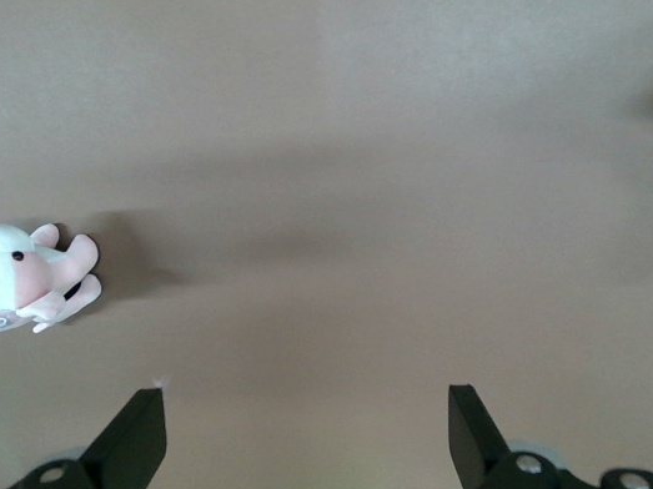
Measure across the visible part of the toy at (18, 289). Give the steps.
True size ≈ 10.2 cm
Edge pixels: (18, 230), (18, 326)
Size in pixels = 326 - 230 = 96 px
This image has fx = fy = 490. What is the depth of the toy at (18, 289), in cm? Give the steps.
Distance = focal length × true size / size in pixels = 490 × 10.2 / 96 = 52.1 cm
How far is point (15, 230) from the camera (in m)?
0.52
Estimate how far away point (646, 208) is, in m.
0.54
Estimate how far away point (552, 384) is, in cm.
60.6
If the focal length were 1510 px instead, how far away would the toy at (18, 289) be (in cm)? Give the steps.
Distance = focal length × true size / size in pixels = 1510 × 10.2 / 96 = 160.4 cm
